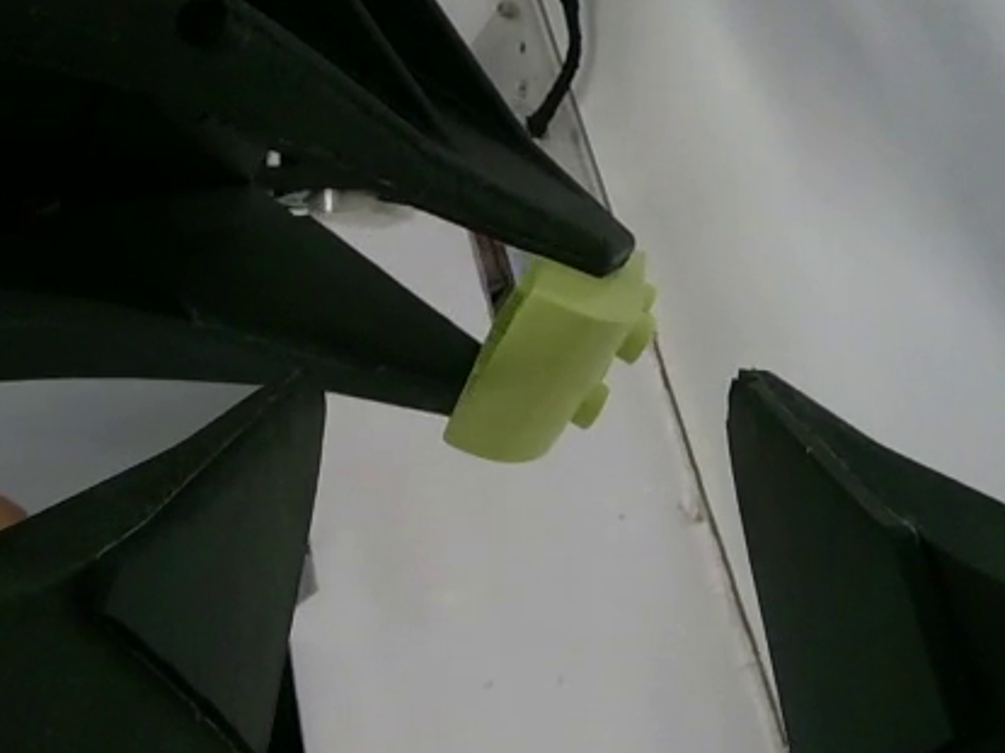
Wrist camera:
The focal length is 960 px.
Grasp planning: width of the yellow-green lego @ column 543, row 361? 38 mm.
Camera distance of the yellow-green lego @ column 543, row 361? 157 mm.
